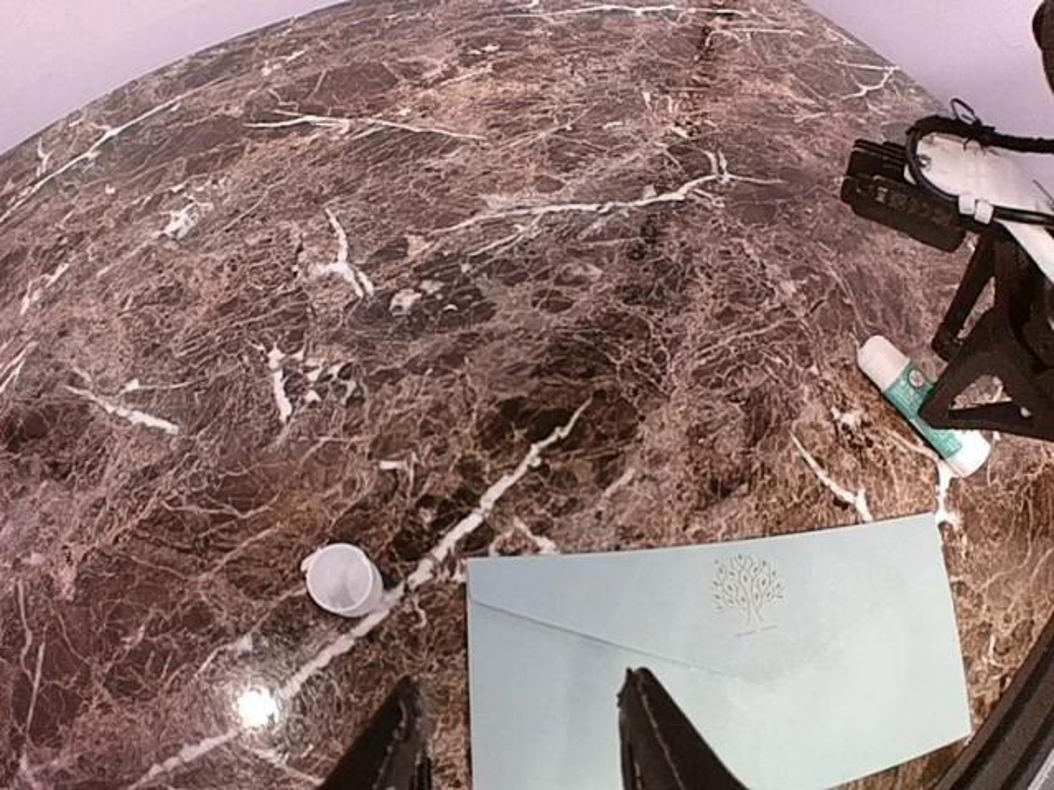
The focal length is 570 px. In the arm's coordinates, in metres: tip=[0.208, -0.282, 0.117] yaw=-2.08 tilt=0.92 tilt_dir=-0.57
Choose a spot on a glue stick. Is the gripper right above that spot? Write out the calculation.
Glue stick: at (895, 374)
Going straight down, the gripper lands at: (503, 690)
Gap right in the image ≈ 0.193 m
Gap up in the image ≈ 0.125 m
Image right, in the arm's axes = (cos(yaw), sin(yaw)) = (cos(-2.08), sin(-2.08)) = (-0.487, -0.873)
Image up, in the arm's axes = (-sin(yaw), cos(yaw)) = (0.873, -0.487)
Move = gap right × image right + gap up × image up = 0.193 × (-0.487, -0.873) + 0.125 × (0.873, -0.487) = (0.015, -0.229) m
Target = tip + move = (0.208, -0.282) + (0.015, -0.229) = (0.223, -0.511) m
Length of the move = √(0.015² + (-0.229)²) = 0.229 m
Lined up (within 0.02 m)? 0.229 ≥ 0.02, so no
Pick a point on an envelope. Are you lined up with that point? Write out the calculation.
Envelope: at (807, 654)
Going straight down, the gripper lands at: (503, 690)
Gap right in the image ≈ 0.121 m
Gap up in the image ≈ 0.003 m
Image right, in the arm's axes = (cos(yaw), sin(yaw)) = (cos(-2.08), sin(-2.08)) = (-0.487, -0.873)
Image up, in the arm's axes = (-sin(yaw), cos(yaw)) = (0.873, -0.487)
Move = gap right × image right + gap up × image up = 0.121 × (-0.487, -0.873) + 0.003 × (0.873, -0.487) = (-0.056, -0.107) m
Target = tip + move = (0.208, -0.282) + (-0.056, -0.107) = (0.152, -0.389) m
Length of the move = √((-0.056)² + (-0.107)²) = 0.121 m
Lined up (within 0.02 m)? 0.121 ≥ 0.02, so no
